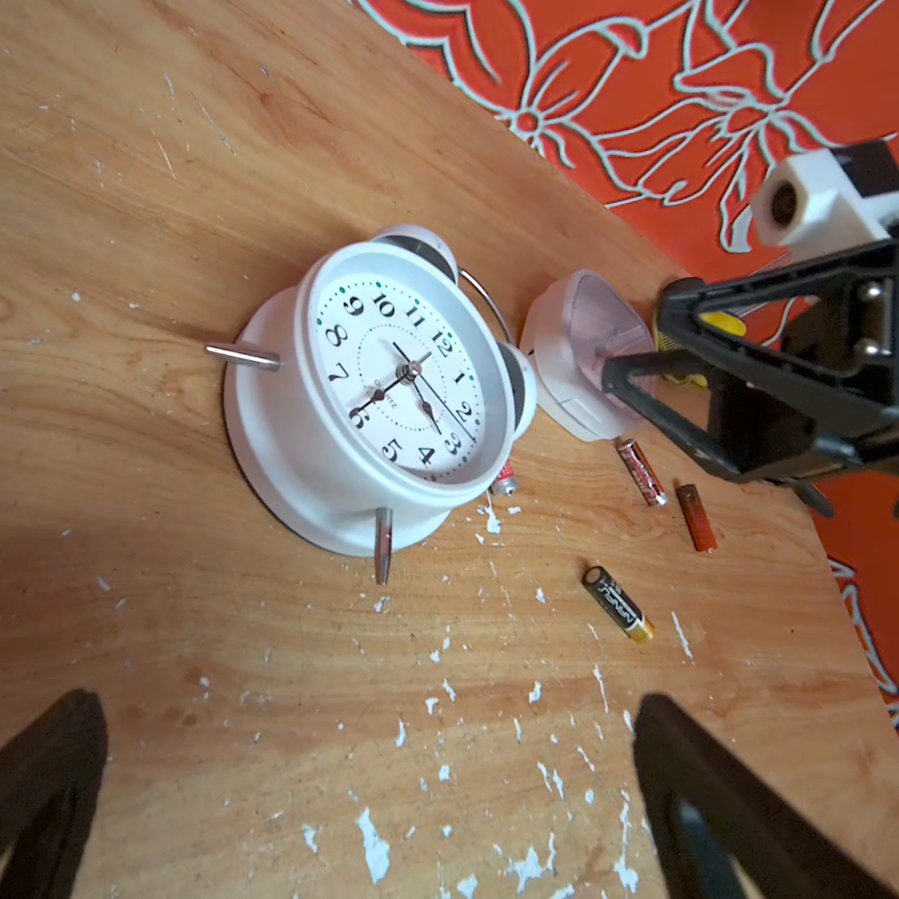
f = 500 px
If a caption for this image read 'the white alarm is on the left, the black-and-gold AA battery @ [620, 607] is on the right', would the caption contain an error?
No
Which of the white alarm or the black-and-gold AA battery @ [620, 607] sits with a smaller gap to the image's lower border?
The black-and-gold AA battery
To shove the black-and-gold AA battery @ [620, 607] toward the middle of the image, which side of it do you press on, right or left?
Right
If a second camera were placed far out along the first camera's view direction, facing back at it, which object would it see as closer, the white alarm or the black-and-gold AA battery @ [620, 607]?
The black-and-gold AA battery
